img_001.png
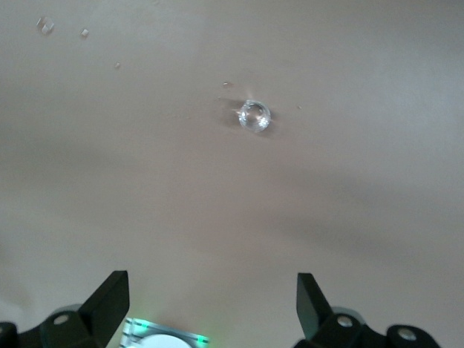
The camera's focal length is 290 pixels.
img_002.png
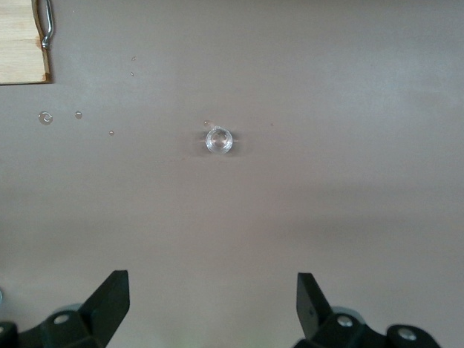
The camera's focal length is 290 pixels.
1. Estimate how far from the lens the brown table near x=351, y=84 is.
0.570 m
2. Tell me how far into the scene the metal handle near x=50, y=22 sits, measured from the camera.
0.529 m
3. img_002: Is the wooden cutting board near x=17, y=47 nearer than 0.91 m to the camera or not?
yes
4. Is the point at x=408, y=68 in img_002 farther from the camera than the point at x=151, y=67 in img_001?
yes
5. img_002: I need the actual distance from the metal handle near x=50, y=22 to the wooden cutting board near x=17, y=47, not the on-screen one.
0.074 m
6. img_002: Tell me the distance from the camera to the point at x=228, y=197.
0.605 m
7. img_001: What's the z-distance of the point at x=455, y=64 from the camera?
0.468 m
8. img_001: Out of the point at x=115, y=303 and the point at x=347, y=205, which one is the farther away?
the point at x=347, y=205
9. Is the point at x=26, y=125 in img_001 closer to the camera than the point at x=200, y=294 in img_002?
yes
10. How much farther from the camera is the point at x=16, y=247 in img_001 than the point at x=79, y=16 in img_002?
0.080 m
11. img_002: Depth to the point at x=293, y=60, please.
0.558 m
